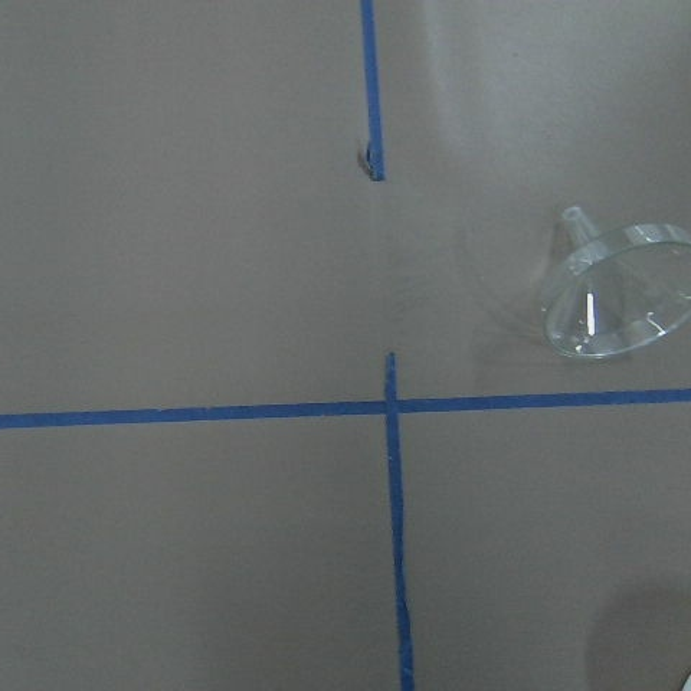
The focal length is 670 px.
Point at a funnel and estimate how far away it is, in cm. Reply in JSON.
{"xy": [629, 284], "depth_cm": 51.3}
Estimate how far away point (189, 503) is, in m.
0.467
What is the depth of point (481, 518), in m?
0.475
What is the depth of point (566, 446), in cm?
48.7
